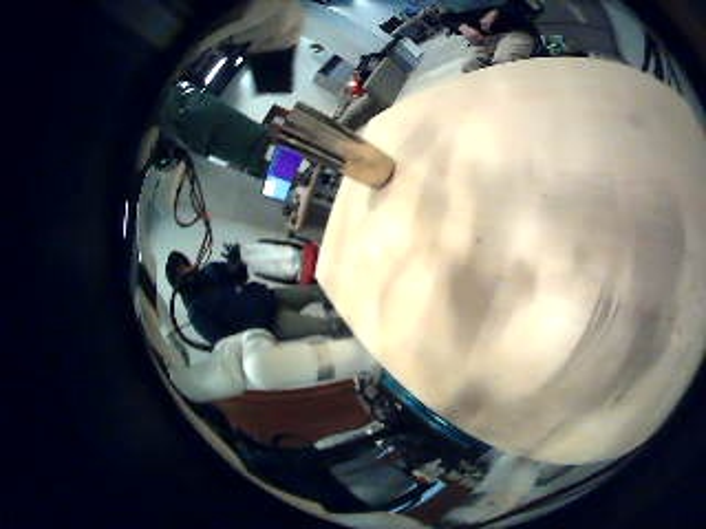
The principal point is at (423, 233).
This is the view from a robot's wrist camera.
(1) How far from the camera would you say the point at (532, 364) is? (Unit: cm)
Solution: It's roughly 14.3 centimetres from the lens.
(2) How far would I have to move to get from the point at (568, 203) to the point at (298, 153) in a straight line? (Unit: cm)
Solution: Best guess: 47.5 centimetres.
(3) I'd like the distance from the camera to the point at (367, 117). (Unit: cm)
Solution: Roughly 248.2 centimetres.
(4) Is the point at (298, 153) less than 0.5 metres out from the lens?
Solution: yes
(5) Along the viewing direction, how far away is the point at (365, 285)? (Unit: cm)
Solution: 37.6 centimetres or so.
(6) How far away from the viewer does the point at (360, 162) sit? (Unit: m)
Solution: 0.344 metres, roughly.
